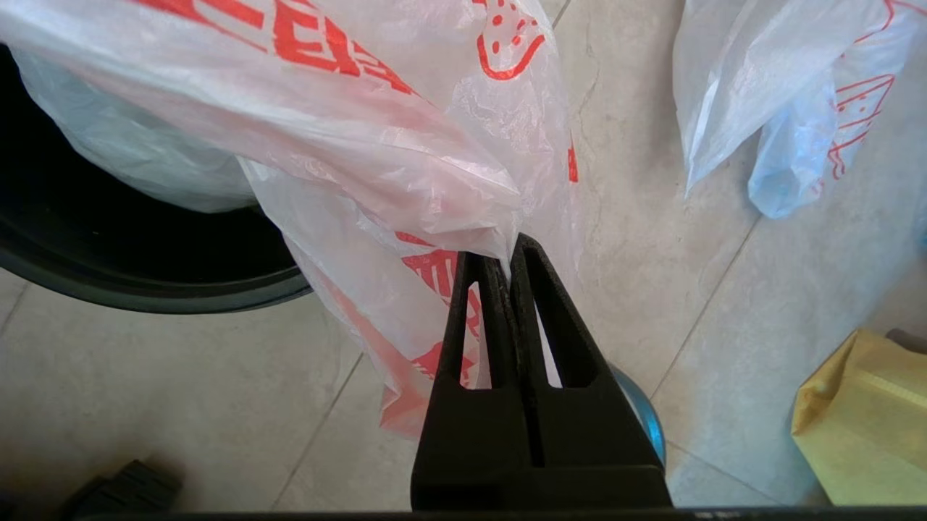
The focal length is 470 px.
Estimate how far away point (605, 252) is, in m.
0.493
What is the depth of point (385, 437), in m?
0.490
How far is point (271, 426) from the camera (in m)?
0.475
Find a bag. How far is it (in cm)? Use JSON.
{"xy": [786, 66], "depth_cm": 37.1}
